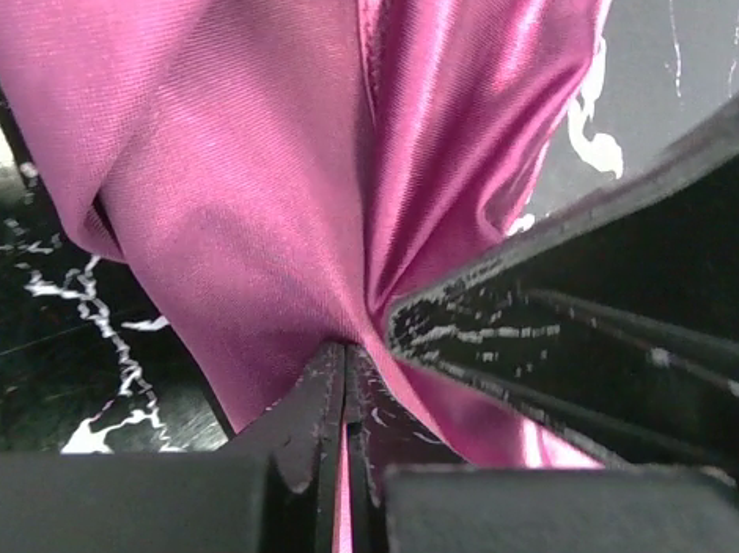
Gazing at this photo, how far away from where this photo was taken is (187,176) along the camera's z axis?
0.11m

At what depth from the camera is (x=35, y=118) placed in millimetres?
97

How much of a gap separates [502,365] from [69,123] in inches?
3.41

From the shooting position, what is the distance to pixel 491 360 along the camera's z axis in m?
0.12

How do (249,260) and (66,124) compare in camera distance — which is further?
(249,260)

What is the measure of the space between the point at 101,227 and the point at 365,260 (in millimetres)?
57

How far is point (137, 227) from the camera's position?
0.11 m

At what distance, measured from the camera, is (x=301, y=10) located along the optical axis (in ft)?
0.40

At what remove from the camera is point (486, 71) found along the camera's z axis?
141mm

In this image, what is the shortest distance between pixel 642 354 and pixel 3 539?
0.307 ft

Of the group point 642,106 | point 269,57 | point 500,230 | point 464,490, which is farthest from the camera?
point 642,106

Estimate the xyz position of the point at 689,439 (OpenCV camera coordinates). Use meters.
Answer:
(0.051, 0.026, 0.099)

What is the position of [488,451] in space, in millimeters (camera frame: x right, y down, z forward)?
(29, 42, 148)

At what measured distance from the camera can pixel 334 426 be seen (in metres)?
0.09

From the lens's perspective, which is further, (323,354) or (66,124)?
(323,354)

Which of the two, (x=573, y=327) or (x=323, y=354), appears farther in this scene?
(x=323, y=354)

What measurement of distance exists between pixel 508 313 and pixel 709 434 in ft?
0.12

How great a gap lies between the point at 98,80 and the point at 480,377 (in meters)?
0.09

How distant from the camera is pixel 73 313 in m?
0.11

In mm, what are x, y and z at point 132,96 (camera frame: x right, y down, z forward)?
(-39, -30, 101)

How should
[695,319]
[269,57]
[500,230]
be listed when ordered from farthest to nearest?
[500,230], [269,57], [695,319]

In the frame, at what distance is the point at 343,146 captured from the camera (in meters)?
0.14

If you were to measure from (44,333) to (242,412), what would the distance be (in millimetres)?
45
